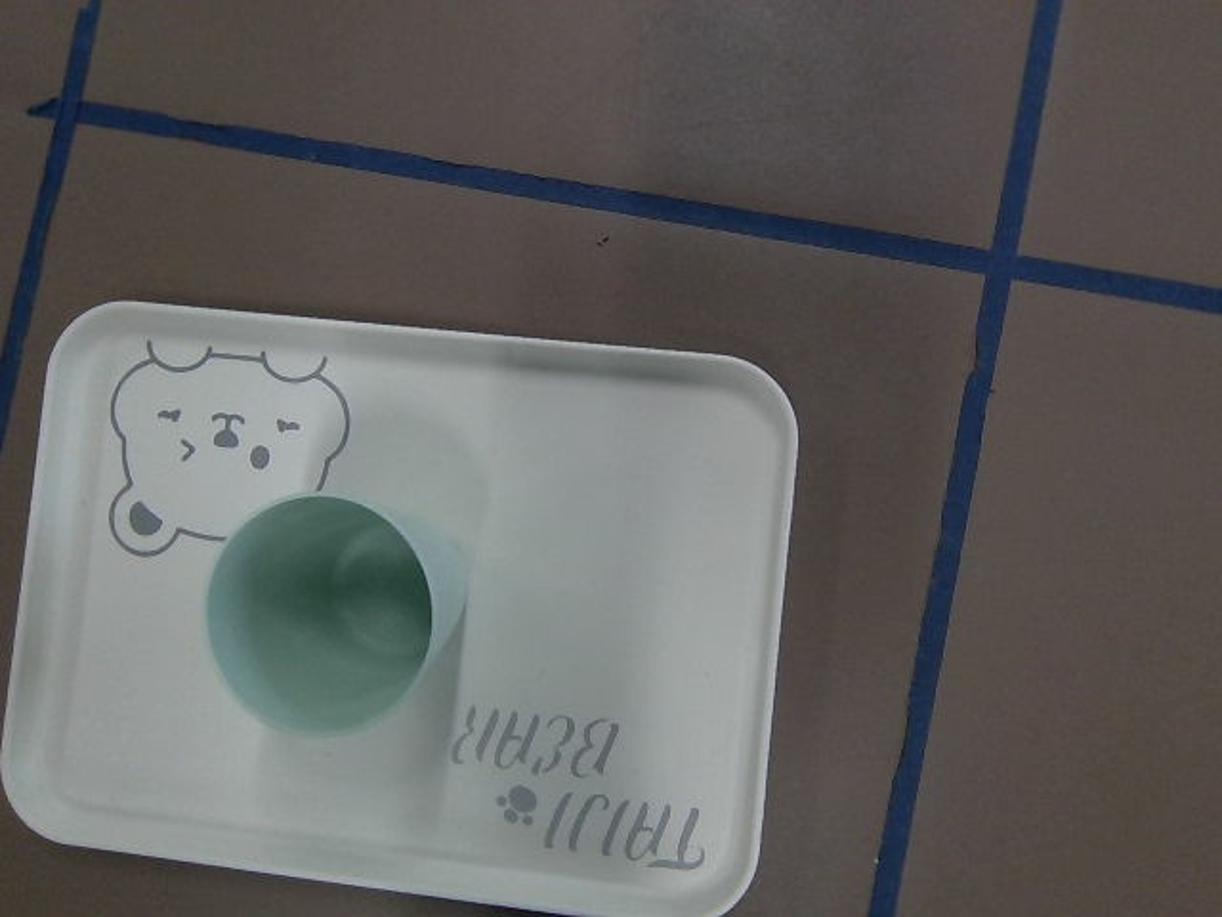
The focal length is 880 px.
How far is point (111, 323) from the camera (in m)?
0.37
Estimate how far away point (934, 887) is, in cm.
34.1
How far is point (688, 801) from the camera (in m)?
0.35
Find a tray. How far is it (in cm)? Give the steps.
Location: (631, 554)
Opposite edges: (22, 578), (777, 648)
Size in the image = sqrt((777 - 22)^2 + (648 - 578)^2) = 758 px
Real size ≈ 30.7 cm
Distance from the camera = focal length * real size / size in the image = 880 * 30.7 / 758 = 35.6 cm
